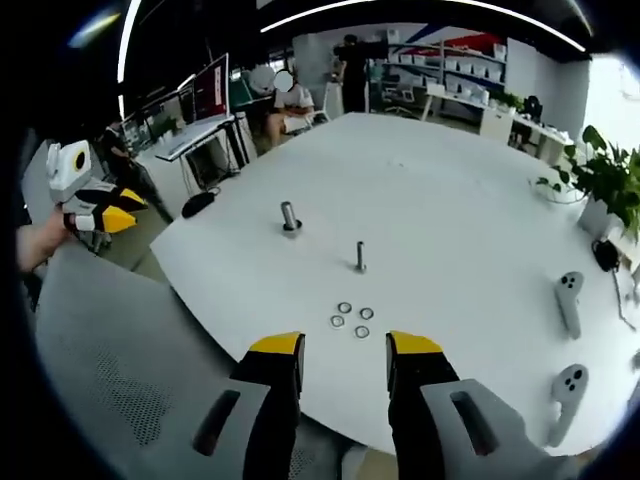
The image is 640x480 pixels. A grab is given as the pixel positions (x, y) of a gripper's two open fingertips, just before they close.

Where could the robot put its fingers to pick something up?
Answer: [[277, 218], [303, 218]]

